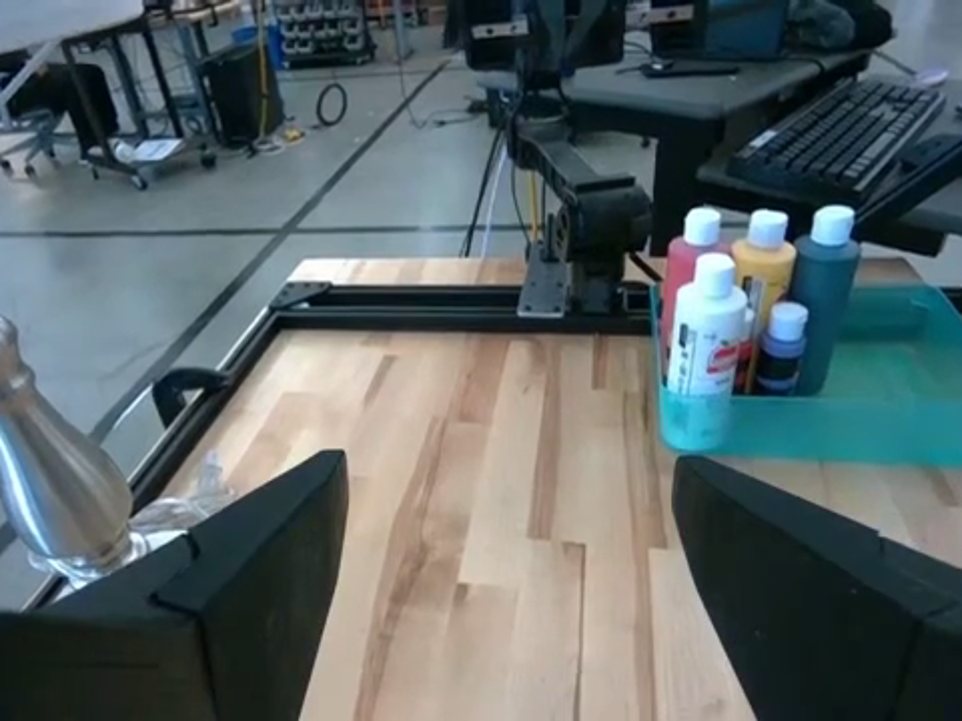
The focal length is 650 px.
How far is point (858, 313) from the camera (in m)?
0.621
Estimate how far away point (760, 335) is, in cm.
52.8
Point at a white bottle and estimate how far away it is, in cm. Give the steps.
Position in the image: (708, 339)
Endpoints: (669, 347), (738, 357)
Size in the image = √((738 - 669)² + (357 - 347)²) = 70 px
Actual size ≈ 5.0 cm
Distance from the camera = focal length · actual size / size in the image = 650 · 5.0 / 70 = 46.4 cm
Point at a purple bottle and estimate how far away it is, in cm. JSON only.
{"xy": [782, 343], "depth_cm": 51.7}
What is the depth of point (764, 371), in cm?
53.4
